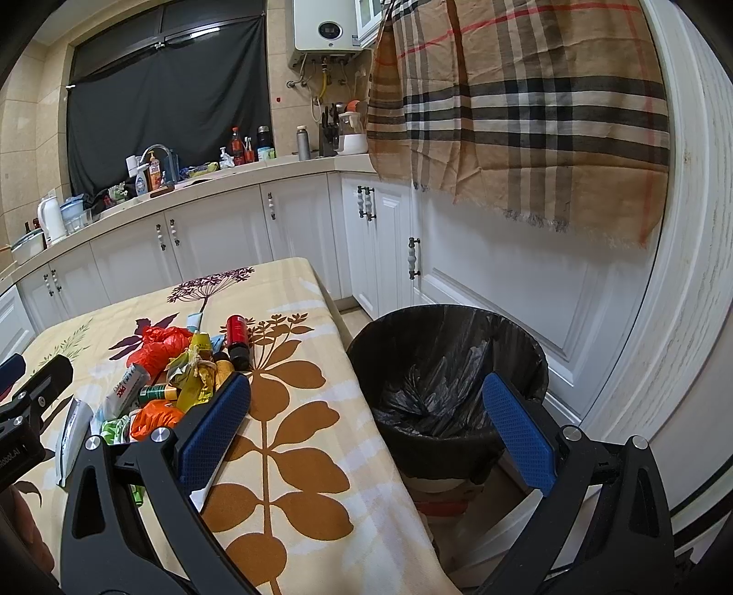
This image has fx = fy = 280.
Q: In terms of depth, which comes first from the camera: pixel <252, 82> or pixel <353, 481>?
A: pixel <353, 481>
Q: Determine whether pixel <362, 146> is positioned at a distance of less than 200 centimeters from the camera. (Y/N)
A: Y
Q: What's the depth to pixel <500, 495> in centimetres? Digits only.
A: 49.6
